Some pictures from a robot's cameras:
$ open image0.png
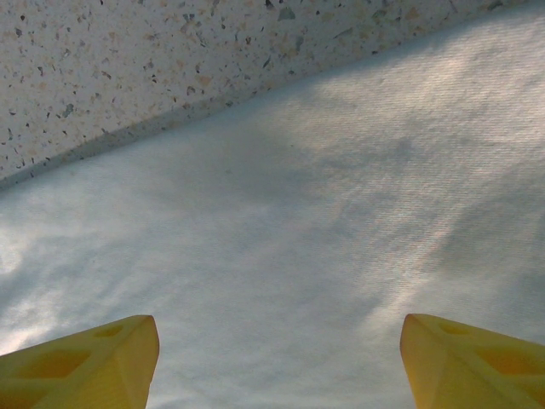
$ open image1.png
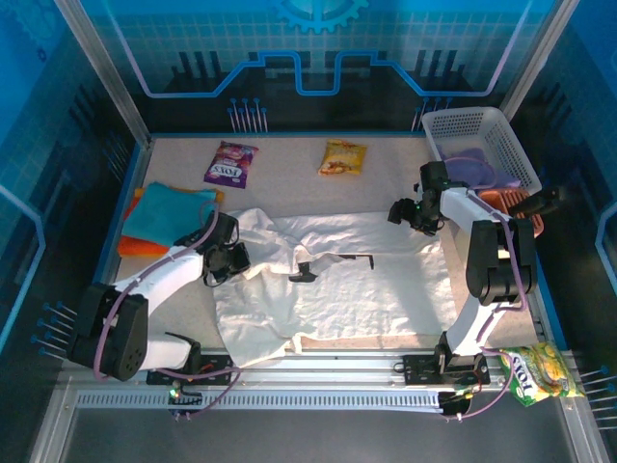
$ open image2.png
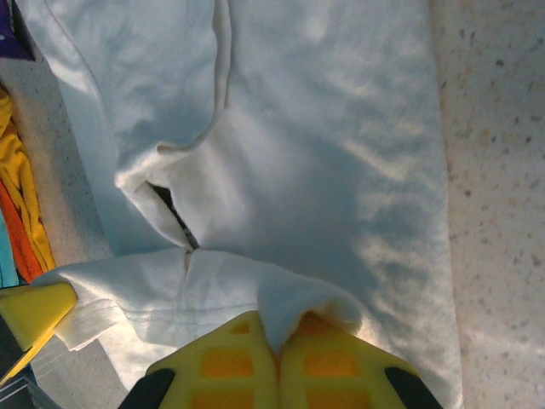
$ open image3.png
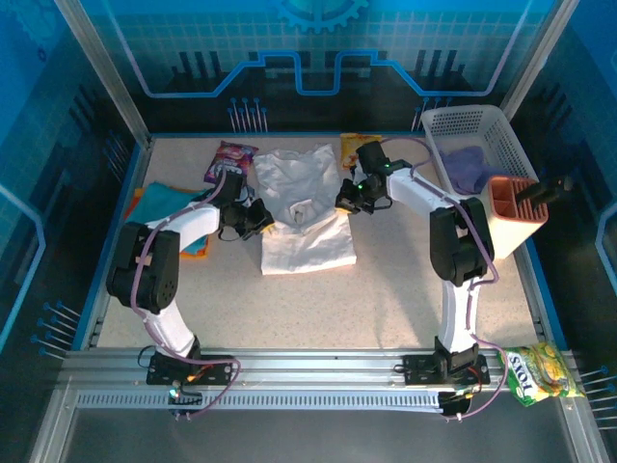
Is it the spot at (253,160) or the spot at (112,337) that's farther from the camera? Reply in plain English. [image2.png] Seen from the camera, of the spot at (253,160) and the spot at (112,337) the further one is the spot at (112,337).
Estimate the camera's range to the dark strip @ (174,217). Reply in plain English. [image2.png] Seen from the camera, the dark strip @ (174,217) lies at a depth of 21.6 centimeters.
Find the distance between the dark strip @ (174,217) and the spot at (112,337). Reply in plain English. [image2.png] The distance separating the dark strip @ (174,217) and the spot at (112,337) is roughly 10.7 centimeters.
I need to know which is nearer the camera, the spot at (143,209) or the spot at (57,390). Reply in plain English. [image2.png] Comparing the spot at (143,209) with the spot at (57,390), the nearer to the camera is the spot at (143,209).
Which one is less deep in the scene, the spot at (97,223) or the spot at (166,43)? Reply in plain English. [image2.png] When the spot at (97,223) and the spot at (166,43) are compared by distance to the camera, the closer is the spot at (166,43).
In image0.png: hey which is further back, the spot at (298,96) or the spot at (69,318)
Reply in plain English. For the spot at (298,96) versus the spot at (69,318), the deeper object is the spot at (69,318).
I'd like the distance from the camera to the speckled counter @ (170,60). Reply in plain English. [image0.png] The estimated depth of the speckled counter @ (170,60) from the camera is 12.3 centimeters.
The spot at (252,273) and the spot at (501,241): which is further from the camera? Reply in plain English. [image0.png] Comparing how far the spot at (252,273) and the spot at (501,241) are from the camera, the farther is the spot at (252,273).
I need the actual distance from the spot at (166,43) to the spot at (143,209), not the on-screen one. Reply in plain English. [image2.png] Measured point to point, the spot at (166,43) and the spot at (143,209) are 9.9 centimeters apart.
